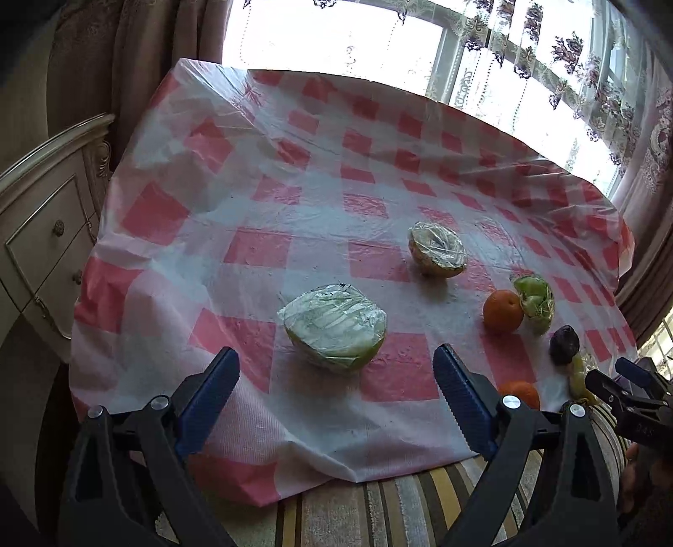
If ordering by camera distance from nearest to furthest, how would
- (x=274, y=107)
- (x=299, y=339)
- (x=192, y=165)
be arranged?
(x=299, y=339) < (x=192, y=165) < (x=274, y=107)

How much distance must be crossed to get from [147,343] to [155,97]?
26.5cm

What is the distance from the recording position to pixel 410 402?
15.3 centimetres

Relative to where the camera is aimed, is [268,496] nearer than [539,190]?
Yes

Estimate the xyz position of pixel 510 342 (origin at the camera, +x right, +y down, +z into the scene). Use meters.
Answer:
(0.164, 0.060, 0.204)

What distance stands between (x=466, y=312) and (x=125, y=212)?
33.3 cm

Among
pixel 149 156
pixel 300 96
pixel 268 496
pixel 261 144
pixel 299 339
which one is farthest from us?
pixel 300 96

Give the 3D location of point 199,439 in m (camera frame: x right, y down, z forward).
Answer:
(-0.046, 0.053, 0.065)

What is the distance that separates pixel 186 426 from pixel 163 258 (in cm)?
17.3

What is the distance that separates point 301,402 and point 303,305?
0.06 m

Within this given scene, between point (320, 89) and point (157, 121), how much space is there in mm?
387

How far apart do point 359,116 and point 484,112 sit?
41.7 centimetres

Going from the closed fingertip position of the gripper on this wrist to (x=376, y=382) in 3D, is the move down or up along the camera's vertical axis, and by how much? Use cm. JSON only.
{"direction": "down", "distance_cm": 3.3}

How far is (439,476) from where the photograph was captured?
0.376ft

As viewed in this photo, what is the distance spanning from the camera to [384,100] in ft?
1.57

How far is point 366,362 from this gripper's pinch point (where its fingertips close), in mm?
25

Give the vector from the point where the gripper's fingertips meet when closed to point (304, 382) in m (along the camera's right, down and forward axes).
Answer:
(-0.021, 0.029, 0.022)

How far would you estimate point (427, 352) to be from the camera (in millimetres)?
184

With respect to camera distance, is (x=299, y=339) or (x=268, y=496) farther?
(x=299, y=339)

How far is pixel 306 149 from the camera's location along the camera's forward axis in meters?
0.40

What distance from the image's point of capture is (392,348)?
18.2 cm

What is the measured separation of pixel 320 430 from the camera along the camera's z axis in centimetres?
13.0

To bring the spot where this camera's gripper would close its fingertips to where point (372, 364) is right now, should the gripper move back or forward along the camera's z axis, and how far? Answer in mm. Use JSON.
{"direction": "forward", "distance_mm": 40}

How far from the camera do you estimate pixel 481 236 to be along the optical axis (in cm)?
34.3

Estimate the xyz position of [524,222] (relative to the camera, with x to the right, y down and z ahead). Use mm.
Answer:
(418, -129, 463)

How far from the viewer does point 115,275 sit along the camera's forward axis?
5.33 inches

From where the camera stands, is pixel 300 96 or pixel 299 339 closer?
pixel 299 339
